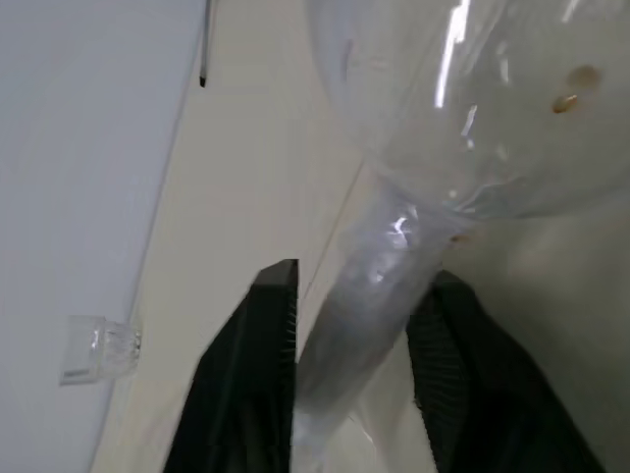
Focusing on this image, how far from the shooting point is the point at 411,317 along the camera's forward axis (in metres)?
0.081

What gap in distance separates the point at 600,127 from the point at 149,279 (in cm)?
47.7

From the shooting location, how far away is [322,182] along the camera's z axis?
18.2 cm

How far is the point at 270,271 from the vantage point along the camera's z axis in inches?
3.18

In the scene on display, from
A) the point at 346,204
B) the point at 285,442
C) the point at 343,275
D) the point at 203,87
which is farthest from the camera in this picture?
the point at 203,87

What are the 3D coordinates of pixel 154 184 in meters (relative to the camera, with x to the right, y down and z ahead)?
(-0.200, -0.065, 0.493)

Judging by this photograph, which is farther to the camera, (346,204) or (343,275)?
(346,204)

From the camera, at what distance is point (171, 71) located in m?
0.437

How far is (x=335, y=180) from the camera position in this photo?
17.3 centimetres

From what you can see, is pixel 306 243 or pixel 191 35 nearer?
pixel 306 243

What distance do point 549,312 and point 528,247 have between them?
1.4cm

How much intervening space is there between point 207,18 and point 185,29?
0.026 m

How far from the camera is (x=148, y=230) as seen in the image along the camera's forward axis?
0.519m

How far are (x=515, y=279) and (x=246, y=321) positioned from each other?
2.26 inches

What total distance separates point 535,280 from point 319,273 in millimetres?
102

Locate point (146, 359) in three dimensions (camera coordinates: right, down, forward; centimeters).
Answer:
(-18.1, 13.2, 42.6)

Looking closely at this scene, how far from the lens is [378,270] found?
8.1 cm

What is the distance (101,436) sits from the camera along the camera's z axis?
607mm

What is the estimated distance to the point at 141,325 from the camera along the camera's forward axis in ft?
1.551

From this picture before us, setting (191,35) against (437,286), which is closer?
(437,286)

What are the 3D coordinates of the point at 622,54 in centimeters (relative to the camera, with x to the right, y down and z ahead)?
(6.7, -4.0, 8.7)

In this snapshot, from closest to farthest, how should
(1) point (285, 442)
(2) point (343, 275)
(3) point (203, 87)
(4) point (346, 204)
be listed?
(1) point (285, 442), (2) point (343, 275), (4) point (346, 204), (3) point (203, 87)
